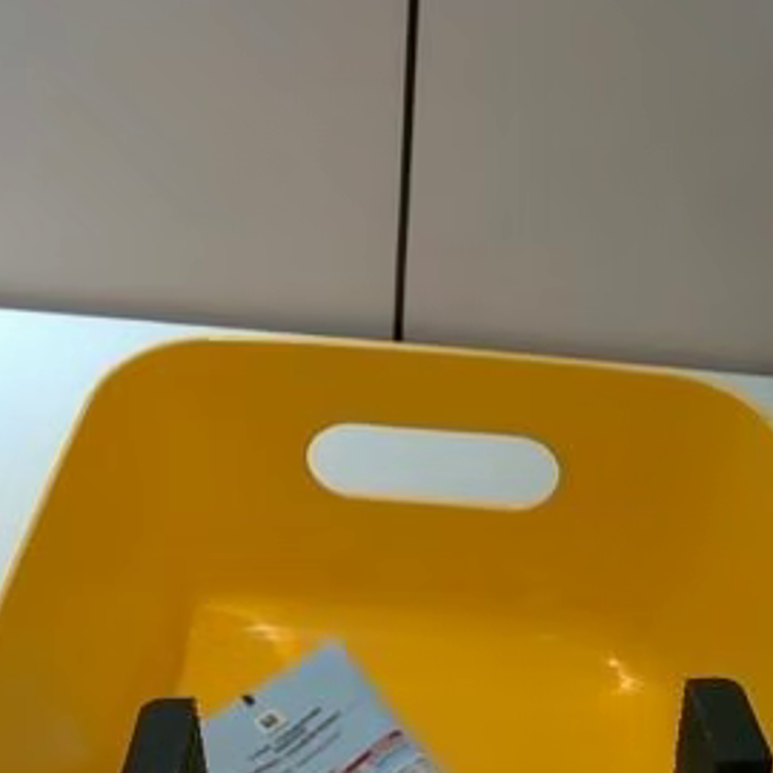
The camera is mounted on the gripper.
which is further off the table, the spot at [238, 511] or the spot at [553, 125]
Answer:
It's the spot at [553, 125].
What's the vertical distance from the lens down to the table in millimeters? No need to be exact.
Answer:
It's 344 mm up.
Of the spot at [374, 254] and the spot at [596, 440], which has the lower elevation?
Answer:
The spot at [374, 254] is lower.
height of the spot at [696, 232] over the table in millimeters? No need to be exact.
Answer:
It's 71 mm up.
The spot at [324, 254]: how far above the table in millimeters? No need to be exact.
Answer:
Its height is 36 mm.
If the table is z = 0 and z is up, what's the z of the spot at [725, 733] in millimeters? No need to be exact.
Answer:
It's 207 mm up.
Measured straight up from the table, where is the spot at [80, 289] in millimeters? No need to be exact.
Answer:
Its height is 0 mm.
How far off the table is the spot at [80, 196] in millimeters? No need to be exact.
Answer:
Its height is 53 mm.
